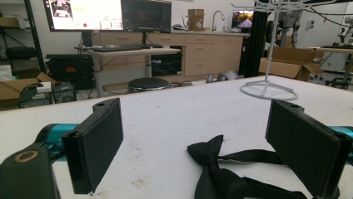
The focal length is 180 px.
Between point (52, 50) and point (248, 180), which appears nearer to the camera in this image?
point (248, 180)

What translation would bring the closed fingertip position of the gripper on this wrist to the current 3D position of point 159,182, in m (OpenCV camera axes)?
(-0.026, 0.074, 0.063)

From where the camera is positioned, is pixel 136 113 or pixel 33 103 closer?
pixel 136 113

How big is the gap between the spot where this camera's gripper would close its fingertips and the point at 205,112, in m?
0.230

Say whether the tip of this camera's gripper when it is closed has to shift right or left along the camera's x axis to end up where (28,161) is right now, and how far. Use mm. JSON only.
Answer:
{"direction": "left", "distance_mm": 55}

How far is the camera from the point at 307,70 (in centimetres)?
172.3

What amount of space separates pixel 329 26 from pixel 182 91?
4.362 m

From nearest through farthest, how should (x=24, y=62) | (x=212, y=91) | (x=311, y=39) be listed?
1. (x=212, y=91)
2. (x=24, y=62)
3. (x=311, y=39)

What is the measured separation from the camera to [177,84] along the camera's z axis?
9.436 ft

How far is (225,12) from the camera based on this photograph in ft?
11.143

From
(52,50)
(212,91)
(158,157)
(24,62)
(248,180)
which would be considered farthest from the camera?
(52,50)

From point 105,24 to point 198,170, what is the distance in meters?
1.714

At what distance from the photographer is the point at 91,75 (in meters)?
2.411

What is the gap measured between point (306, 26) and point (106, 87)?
13.670 ft

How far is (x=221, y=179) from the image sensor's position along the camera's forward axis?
0.505 feet

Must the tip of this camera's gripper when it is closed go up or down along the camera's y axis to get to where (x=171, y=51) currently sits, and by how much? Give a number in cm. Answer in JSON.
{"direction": "up", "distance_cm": 45.7}

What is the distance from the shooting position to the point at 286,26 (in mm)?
2718

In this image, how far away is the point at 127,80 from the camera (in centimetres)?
193.8

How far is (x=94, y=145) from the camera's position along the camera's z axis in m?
0.069

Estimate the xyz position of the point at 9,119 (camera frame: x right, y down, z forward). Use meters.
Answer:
(-0.270, 0.033, 0.290)

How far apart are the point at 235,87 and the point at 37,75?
2445mm

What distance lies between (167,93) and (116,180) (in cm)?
27.7

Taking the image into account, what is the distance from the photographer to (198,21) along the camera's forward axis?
2.983 meters

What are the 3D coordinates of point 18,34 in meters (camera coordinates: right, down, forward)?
(-2.035, -0.843, 2.314)

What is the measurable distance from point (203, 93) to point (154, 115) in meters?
0.168

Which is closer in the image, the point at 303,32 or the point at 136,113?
the point at 136,113

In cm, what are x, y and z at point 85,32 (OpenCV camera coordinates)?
(-80.9, -60.2, 159.2)
